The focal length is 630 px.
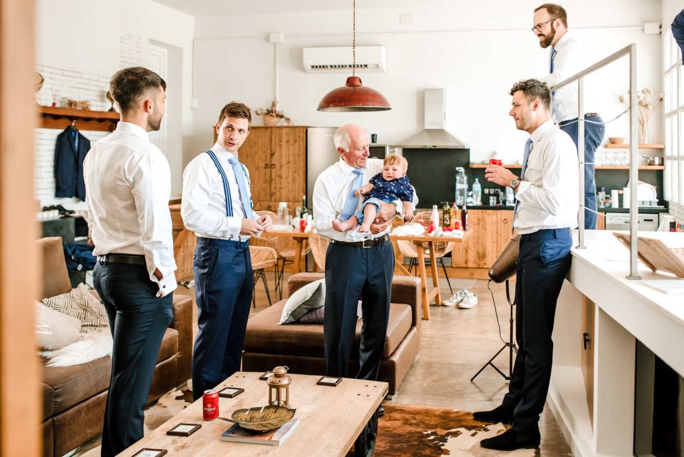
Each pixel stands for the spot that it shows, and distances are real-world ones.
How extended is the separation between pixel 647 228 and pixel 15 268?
868cm

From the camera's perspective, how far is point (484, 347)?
5.48m

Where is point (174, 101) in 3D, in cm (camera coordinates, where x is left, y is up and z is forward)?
(270, 204, 1025)

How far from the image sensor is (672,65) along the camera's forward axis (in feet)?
26.5

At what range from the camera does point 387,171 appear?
11.9 ft

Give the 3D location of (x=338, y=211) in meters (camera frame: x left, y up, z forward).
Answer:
(0.02, 0.10, 3.74)

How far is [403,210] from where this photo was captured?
3791mm

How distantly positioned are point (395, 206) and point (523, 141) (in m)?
6.37

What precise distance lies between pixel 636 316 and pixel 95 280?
2185 millimetres

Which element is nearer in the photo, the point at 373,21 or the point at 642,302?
the point at 642,302

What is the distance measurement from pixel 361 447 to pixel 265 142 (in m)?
7.22

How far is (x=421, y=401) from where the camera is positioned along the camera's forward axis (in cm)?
418

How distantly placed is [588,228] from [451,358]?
1549 mm

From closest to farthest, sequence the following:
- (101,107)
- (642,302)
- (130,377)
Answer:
(642,302)
(130,377)
(101,107)

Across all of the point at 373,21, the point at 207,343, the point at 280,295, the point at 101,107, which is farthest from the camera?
the point at 373,21

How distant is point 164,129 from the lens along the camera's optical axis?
10.1 metres

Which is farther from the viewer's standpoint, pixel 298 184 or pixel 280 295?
pixel 298 184

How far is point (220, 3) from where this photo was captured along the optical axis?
376 inches

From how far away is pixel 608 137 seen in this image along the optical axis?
909cm

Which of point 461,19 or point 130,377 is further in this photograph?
point 461,19

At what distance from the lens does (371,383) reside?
3.07m

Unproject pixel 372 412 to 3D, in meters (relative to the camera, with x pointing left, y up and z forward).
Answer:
(-0.13, -0.81, 2.78)

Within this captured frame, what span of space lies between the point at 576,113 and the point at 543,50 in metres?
5.35
